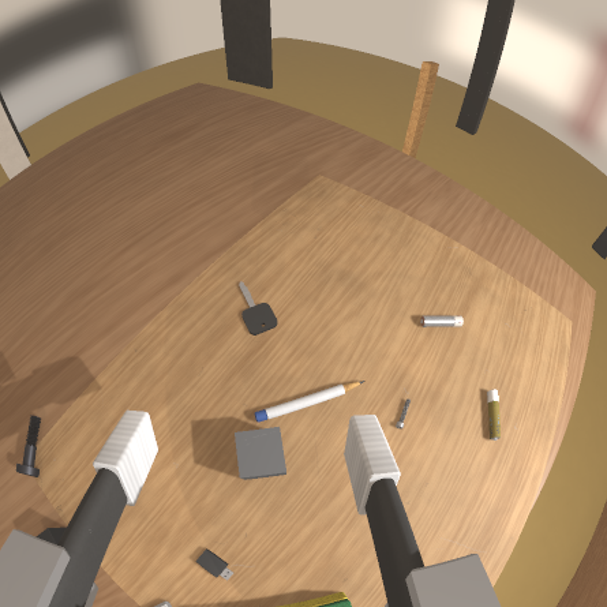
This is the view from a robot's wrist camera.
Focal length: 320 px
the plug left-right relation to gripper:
left
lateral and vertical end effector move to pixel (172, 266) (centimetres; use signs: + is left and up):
10, 2
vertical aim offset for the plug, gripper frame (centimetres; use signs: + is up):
-15
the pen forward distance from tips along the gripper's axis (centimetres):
12
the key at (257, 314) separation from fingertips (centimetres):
18
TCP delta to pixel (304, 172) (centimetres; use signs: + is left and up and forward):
-5, 13, 37
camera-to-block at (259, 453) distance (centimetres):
20
